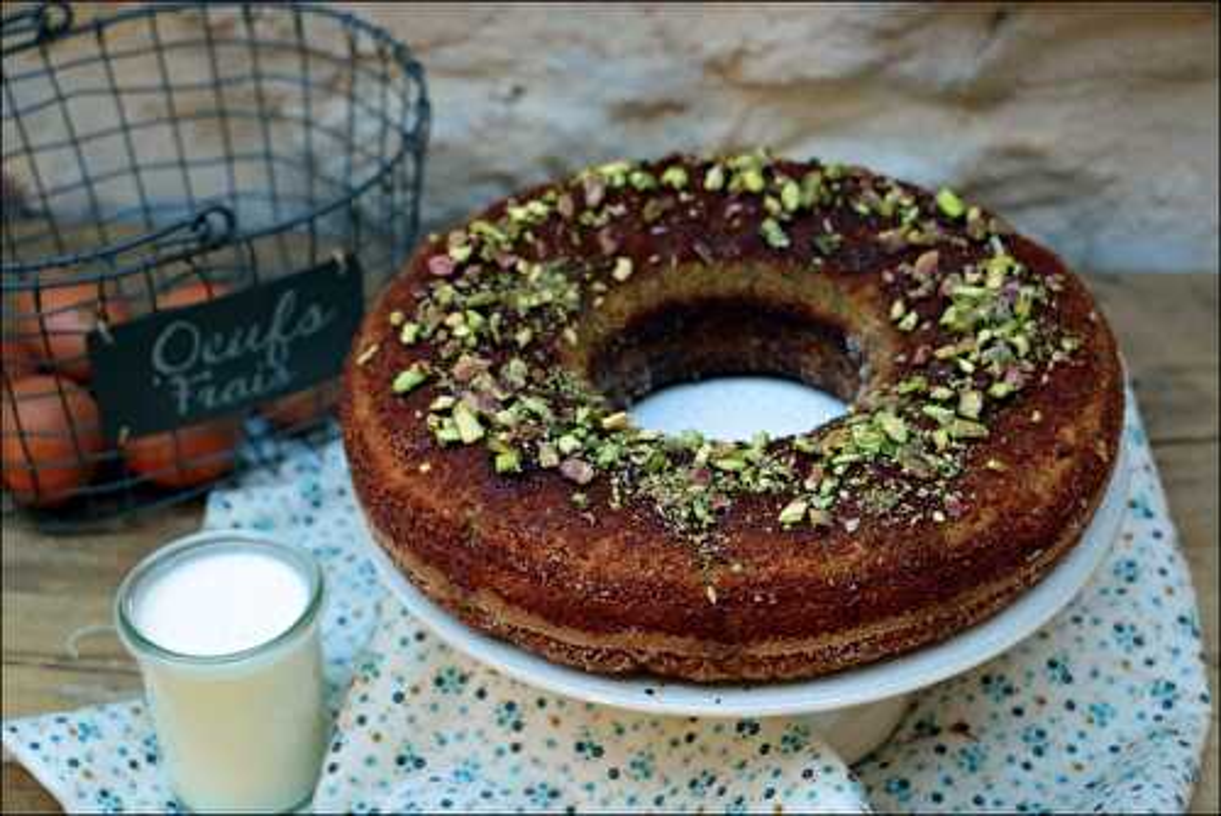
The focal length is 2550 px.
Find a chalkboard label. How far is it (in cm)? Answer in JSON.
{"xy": [225, 350], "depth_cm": 93.6}
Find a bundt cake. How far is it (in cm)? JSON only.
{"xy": [702, 511], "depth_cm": 78.4}
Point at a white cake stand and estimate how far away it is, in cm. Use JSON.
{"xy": [824, 699], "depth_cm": 78.3}
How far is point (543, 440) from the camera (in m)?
0.812
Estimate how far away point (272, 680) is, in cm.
82.8
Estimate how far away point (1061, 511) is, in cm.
80.4
